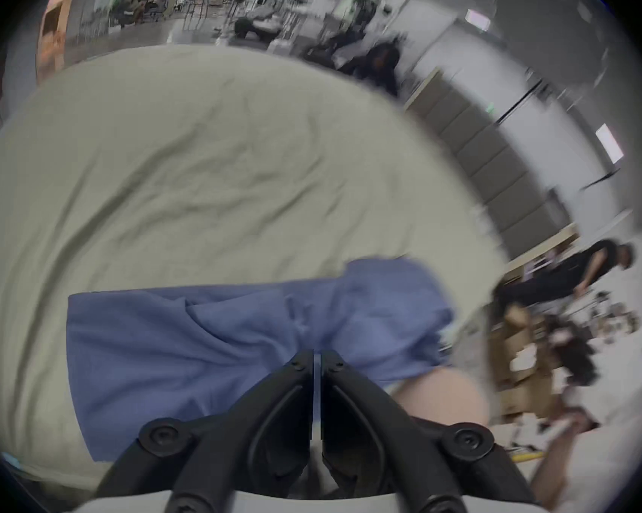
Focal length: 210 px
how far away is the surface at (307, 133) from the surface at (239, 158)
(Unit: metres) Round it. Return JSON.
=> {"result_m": 0.18}
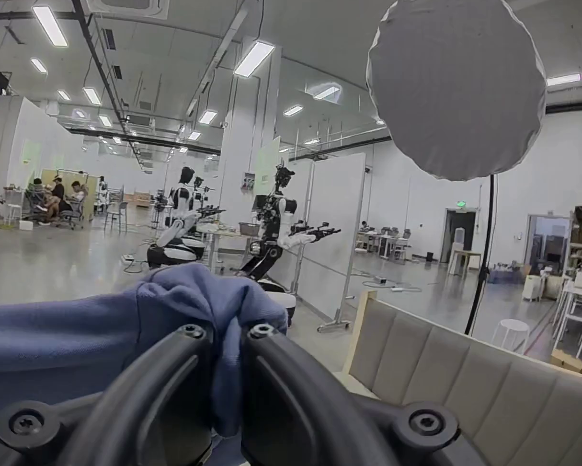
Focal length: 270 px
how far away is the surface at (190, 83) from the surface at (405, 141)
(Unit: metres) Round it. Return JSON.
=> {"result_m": 8.36}
